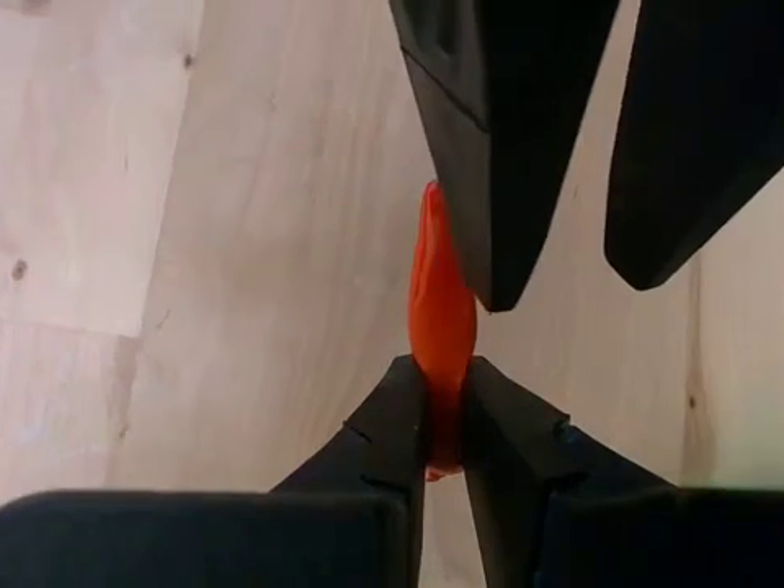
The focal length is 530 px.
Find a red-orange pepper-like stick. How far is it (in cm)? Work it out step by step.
Position in the image: (443, 316)
Edge pixels: (409, 332), (476, 332)
Span in pixels = 476 − 409 = 67 px
True span ≈ 1.2 cm
Depth = focal length × true span ÷ span in pixels = 530 × 1.2 ÷ 67 = 9.5 cm
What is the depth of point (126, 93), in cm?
17.0
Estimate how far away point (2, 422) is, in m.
0.150
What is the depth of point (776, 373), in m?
0.199
